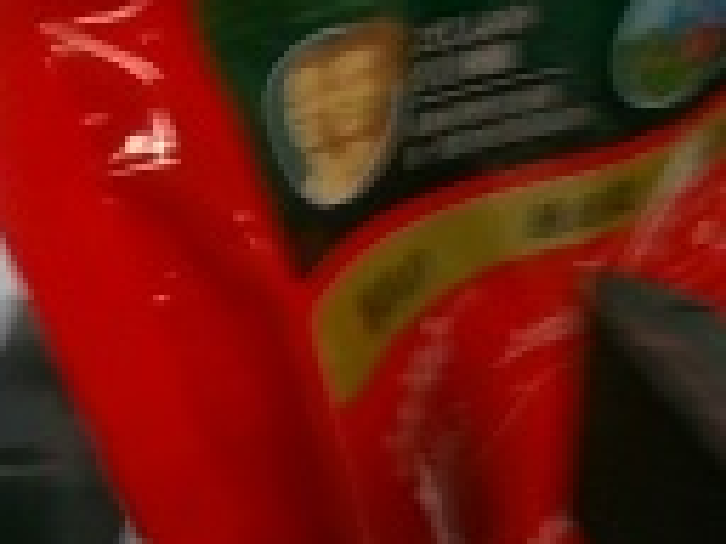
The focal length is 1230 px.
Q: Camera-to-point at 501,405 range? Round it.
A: 11 cm.
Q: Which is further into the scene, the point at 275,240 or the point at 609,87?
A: The point at 609,87.
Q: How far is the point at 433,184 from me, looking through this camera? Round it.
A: 10 cm.
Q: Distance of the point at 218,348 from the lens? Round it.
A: 8 cm.
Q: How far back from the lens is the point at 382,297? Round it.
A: 10 cm.
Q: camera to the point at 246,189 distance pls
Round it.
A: 9 cm.
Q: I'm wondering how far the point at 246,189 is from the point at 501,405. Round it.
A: 3 cm.
